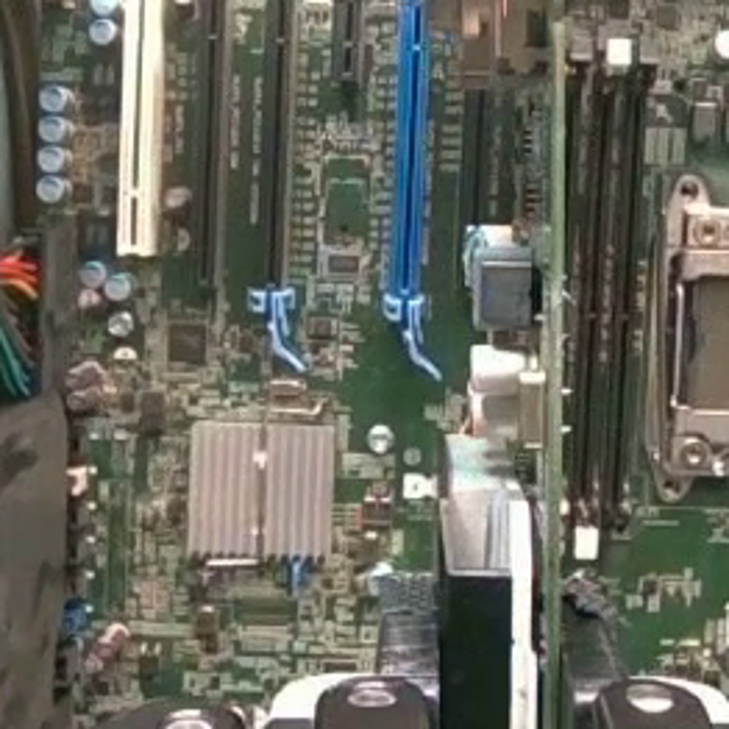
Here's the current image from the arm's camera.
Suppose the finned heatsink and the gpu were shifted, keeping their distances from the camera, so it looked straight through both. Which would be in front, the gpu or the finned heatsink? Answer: the gpu
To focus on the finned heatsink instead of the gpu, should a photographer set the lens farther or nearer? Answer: farther
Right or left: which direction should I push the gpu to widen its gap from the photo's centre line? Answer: right
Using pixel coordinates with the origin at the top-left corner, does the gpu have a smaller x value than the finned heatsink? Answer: no
